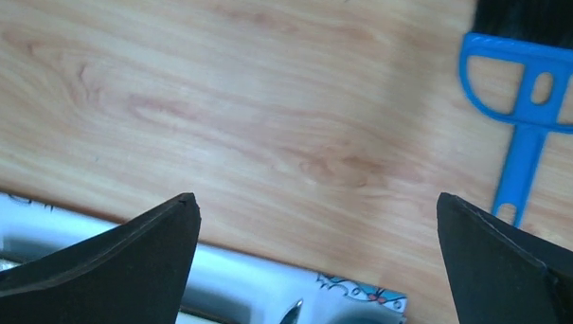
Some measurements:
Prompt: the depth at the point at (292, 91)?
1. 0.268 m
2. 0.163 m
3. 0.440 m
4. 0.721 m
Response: 1

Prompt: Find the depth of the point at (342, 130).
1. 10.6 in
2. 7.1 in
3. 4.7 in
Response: 1

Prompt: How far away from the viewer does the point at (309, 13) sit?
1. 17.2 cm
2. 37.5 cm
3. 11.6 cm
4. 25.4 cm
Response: 4

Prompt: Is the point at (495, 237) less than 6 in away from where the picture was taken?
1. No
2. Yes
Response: 2

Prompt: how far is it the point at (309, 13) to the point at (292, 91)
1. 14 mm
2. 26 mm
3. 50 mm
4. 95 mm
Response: 3

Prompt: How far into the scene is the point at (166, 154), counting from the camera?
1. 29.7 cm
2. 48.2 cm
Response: 1

